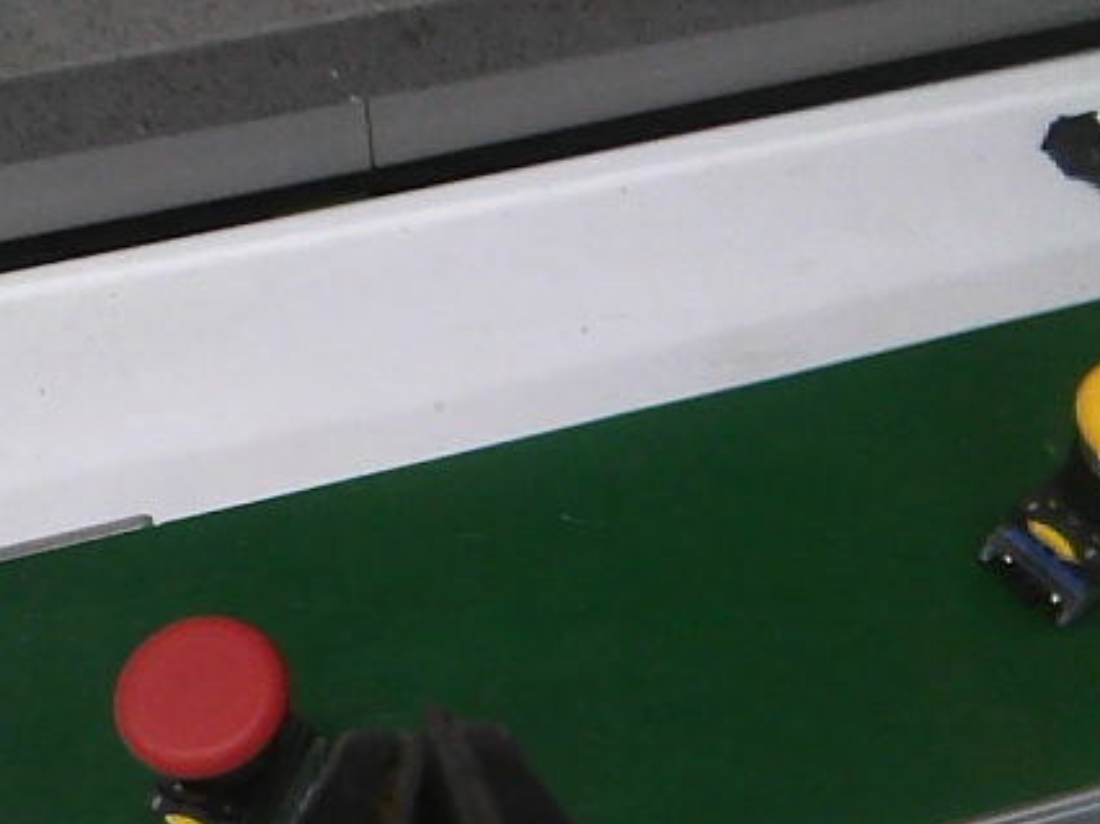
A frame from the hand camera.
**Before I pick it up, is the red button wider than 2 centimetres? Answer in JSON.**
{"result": true}

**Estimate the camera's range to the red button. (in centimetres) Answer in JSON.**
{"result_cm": 30.5}

